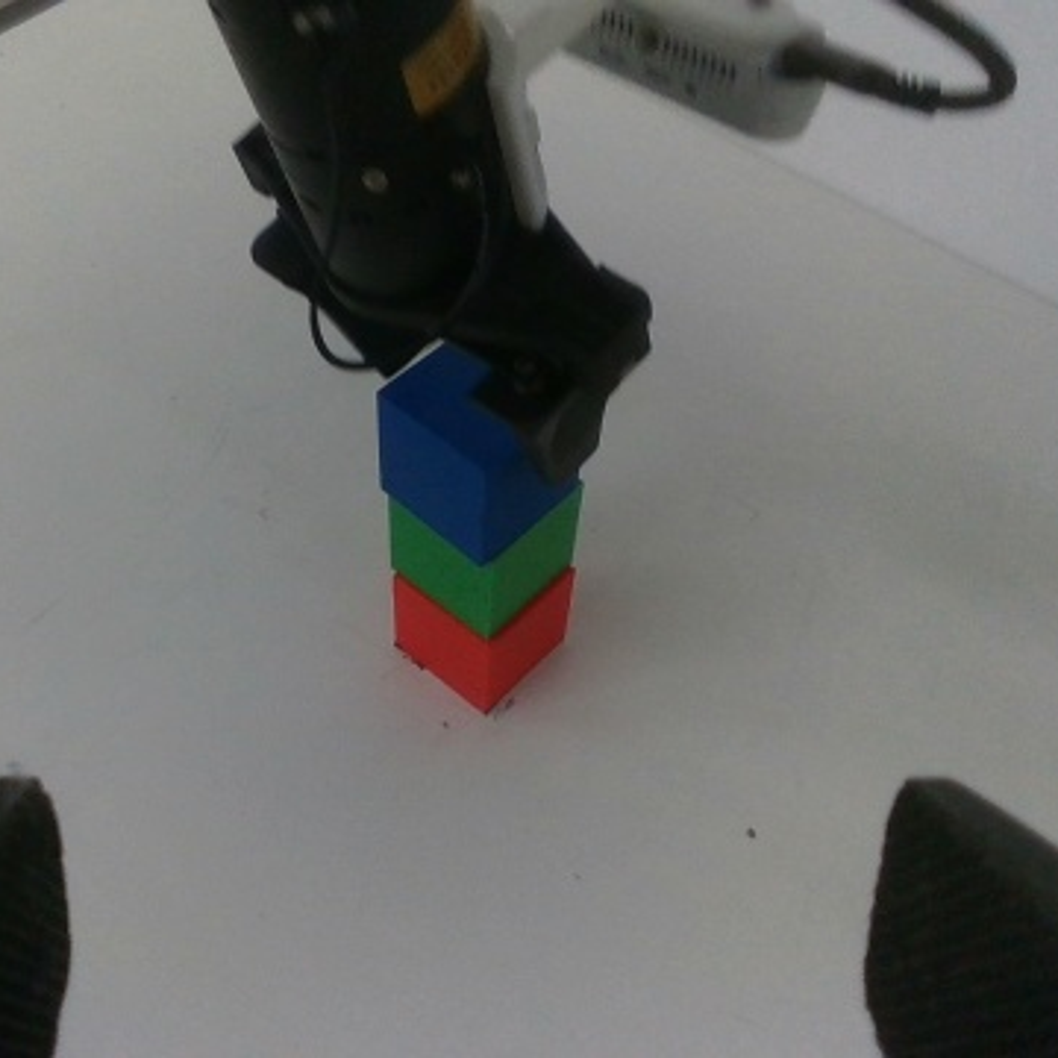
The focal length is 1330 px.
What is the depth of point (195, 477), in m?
0.597
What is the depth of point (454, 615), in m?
0.492
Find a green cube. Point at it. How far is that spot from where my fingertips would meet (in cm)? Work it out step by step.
Where the fingertips would meet: pixel (471, 880), depth ≈ 11.9 cm
Green cube: pixel (486, 592), depth ≈ 46.2 cm
Forward = object depth - fingertip depth = 46.2 - 11.9 = 34.3 cm
Right of the fingertips ≈ 2.4 cm
Down from the fingertips ≈ -0.9 cm
Total distance = sqrt(forward^2 + right^2 + down^2) = sqrt(34.3^2 + 2.4^2 + (-0.9)^2) = 34.4 cm
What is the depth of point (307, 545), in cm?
57.4
